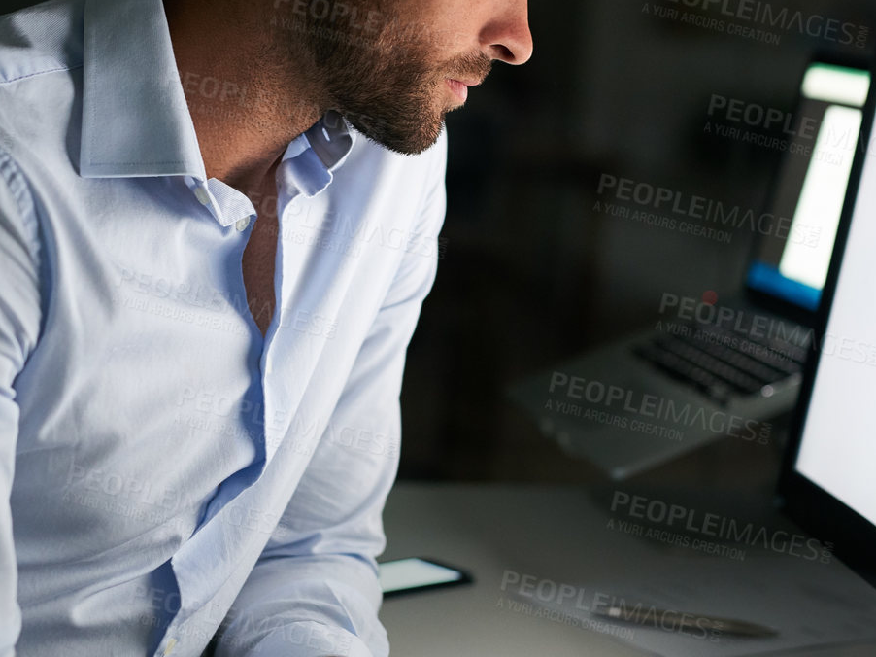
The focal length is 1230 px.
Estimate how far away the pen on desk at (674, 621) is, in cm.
106.8
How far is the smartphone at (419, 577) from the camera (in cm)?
115.8
